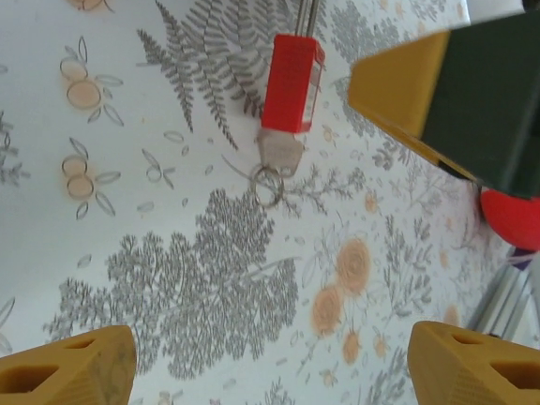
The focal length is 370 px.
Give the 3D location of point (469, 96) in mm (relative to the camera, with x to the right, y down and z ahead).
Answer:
(66, -36, 124)

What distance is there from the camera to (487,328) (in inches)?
17.58

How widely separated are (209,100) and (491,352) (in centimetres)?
15.9

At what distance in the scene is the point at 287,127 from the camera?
18.2 cm

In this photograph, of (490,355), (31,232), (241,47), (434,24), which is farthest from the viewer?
(434,24)

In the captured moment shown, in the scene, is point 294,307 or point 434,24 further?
point 434,24

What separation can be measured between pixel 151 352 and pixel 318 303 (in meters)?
0.11

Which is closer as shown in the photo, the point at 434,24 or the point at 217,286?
the point at 217,286

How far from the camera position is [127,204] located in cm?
15.4

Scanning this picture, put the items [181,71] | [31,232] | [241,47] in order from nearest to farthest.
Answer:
[31,232] < [181,71] < [241,47]

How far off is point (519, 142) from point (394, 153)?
19.8cm

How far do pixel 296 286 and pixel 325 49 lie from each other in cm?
16.5

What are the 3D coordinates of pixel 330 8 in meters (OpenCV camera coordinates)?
(0.044, -0.141, 0.270)

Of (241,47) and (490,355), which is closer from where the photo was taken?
(490,355)

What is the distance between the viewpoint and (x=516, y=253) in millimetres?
441

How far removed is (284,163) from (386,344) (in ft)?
0.55

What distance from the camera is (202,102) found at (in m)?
0.18

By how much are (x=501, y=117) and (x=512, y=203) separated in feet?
1.17

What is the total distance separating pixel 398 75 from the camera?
0.14 metres

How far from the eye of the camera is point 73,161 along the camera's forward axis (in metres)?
0.14

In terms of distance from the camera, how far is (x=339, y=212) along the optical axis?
0.26m

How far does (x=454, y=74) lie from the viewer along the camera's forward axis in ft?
0.41

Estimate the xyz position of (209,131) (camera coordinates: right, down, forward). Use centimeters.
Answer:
(-3.1, -3.6, 18.6)
